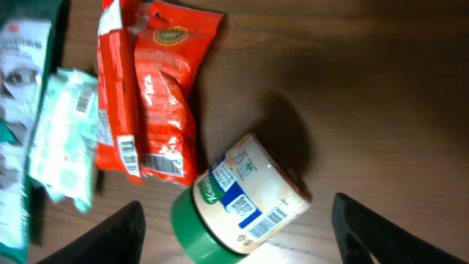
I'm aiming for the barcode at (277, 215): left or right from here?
Right.
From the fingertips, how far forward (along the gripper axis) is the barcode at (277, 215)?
1.5 inches.
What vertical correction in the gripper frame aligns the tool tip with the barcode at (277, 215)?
Down 1.4 inches.
